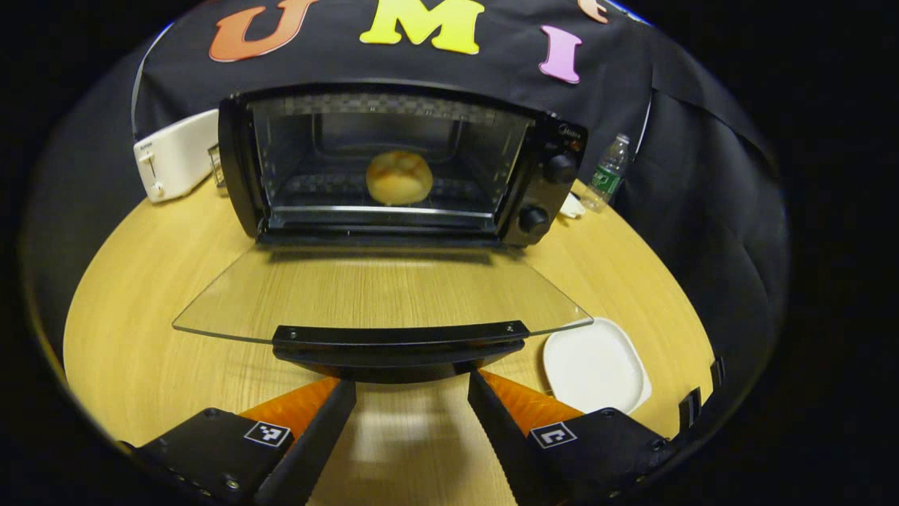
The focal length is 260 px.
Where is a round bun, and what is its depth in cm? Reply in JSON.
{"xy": [401, 179], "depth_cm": 23.4}
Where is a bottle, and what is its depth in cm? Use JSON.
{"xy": [610, 169], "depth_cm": 37.3}
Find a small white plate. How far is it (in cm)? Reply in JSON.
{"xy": [597, 374], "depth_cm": 18.1}
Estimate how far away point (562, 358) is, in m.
0.191
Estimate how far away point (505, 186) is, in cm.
23.2
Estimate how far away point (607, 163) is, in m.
0.375
